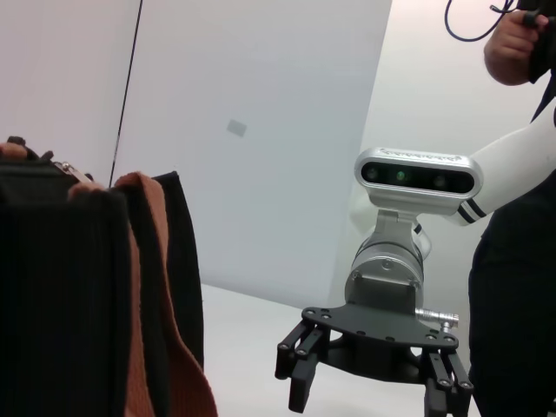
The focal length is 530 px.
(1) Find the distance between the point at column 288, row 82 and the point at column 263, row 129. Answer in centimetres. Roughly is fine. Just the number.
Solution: 8
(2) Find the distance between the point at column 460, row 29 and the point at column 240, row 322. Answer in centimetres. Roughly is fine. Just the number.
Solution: 126
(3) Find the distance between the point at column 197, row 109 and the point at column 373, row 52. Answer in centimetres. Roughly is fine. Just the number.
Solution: 29
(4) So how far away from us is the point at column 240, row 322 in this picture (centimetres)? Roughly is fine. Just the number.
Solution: 71
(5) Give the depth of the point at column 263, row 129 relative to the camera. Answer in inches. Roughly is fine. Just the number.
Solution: 33
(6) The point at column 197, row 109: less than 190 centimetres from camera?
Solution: Yes.
